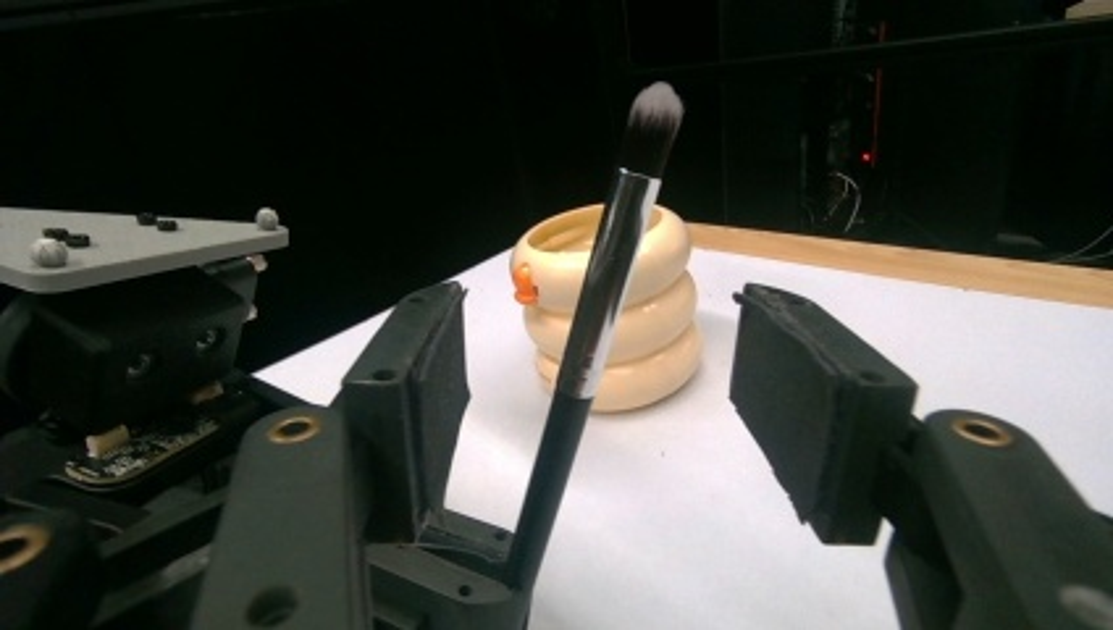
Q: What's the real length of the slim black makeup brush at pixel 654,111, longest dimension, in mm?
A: 101
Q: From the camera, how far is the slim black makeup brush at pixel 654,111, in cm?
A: 8.8
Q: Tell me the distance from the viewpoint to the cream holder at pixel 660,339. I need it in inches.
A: 12.1
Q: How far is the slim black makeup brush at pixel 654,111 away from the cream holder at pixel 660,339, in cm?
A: 22.6
